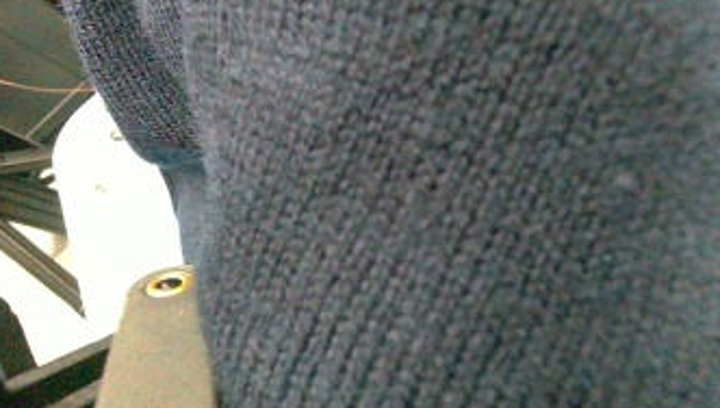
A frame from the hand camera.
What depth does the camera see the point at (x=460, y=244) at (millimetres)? 56 millimetres
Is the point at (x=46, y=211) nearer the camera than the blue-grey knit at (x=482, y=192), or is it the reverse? The blue-grey knit at (x=482, y=192)
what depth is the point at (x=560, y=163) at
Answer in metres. 0.053 metres
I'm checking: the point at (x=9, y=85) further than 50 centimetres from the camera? Yes
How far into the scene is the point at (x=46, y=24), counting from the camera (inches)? 44.9 inches
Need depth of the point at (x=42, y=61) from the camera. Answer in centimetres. 115.2 centimetres
